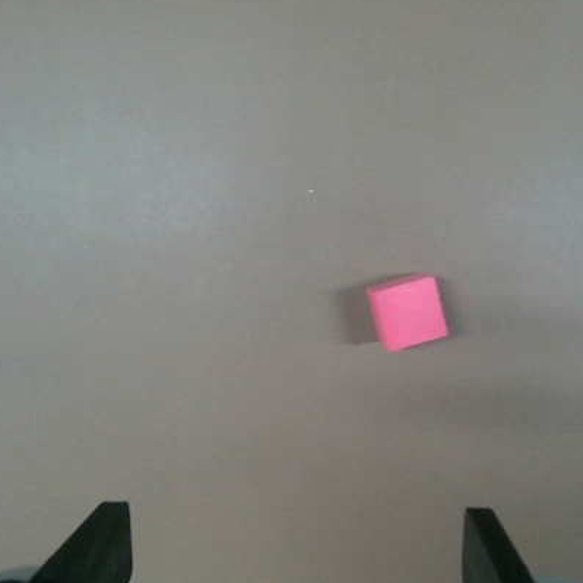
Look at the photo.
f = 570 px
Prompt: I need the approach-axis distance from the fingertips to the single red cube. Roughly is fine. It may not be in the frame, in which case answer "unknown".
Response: Approx. 38 centimeters.

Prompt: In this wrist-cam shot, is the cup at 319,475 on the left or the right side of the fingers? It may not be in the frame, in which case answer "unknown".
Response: unknown

